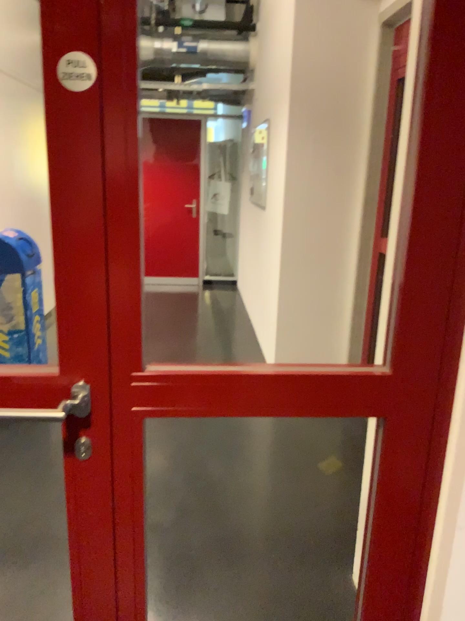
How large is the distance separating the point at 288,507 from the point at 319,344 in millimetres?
1634

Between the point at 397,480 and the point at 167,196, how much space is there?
1.29 m

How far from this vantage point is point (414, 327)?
98 centimetres

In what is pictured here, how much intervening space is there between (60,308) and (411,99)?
2.36 feet

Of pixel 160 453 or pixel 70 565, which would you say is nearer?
pixel 70 565

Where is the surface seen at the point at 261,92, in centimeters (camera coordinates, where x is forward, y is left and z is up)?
(451, -24, 187)

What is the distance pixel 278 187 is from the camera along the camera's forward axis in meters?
3.81

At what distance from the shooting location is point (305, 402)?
1.02 m

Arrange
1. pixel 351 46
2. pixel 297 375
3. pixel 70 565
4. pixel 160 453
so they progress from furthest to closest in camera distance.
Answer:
pixel 351 46
pixel 160 453
pixel 70 565
pixel 297 375

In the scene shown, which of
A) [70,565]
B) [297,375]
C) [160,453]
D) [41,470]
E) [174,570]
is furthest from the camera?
[160,453]

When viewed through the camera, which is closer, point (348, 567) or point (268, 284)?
point (348, 567)

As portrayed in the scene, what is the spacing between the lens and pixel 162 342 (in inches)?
83.7

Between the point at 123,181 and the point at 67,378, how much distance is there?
0.37 meters

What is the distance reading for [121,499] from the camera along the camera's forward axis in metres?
1.03

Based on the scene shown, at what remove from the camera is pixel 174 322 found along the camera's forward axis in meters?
2.16

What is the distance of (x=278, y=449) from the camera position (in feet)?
9.51

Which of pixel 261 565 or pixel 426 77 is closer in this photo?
pixel 426 77

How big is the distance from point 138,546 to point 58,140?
2.62ft

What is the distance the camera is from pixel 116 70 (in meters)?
0.83

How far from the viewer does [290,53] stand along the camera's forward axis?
130 inches

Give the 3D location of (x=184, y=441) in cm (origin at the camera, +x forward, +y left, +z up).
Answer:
(291, 28, -74)

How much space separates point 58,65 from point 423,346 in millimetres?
811

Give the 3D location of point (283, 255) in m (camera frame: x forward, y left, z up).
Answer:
(3.67, -0.35, 0.38)
